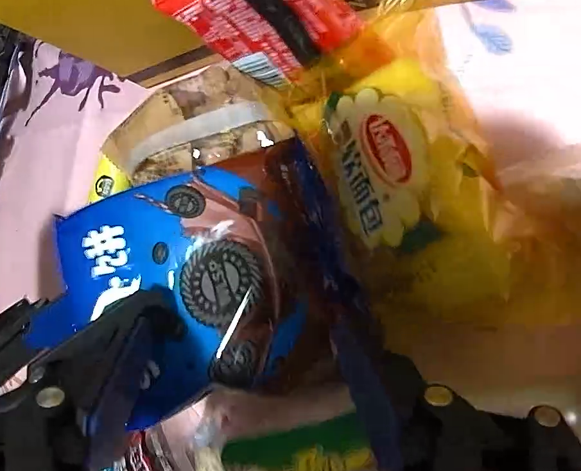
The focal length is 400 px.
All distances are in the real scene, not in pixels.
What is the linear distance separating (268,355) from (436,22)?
137 millimetres

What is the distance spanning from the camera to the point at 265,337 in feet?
0.40

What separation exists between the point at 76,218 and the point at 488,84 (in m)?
0.16

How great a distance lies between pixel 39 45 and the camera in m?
0.35

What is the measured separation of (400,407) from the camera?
0.237ft

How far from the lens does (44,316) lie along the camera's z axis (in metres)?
0.14

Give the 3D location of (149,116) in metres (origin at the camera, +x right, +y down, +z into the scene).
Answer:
(-0.058, -0.049, 0.151)

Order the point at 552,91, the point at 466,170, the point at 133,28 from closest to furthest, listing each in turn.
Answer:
the point at 466,170 → the point at 552,91 → the point at 133,28

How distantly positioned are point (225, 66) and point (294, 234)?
0.263 ft

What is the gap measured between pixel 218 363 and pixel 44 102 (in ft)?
1.13

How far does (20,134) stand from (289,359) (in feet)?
1.30

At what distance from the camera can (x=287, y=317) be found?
0.12 meters

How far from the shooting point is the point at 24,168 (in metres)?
0.32

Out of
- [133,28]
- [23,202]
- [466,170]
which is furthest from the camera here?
[23,202]

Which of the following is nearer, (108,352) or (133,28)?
(108,352)

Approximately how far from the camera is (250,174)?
13.3 centimetres

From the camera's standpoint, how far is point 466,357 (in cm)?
11.1

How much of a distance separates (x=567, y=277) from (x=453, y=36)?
94mm

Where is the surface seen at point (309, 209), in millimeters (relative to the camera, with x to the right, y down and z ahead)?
(6, -8, 127)

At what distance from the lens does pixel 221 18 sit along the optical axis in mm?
115

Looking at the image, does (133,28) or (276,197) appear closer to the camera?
(276,197)

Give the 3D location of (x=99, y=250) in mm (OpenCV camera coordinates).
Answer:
(-68, 6, 131)

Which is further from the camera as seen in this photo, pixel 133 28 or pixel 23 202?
pixel 23 202
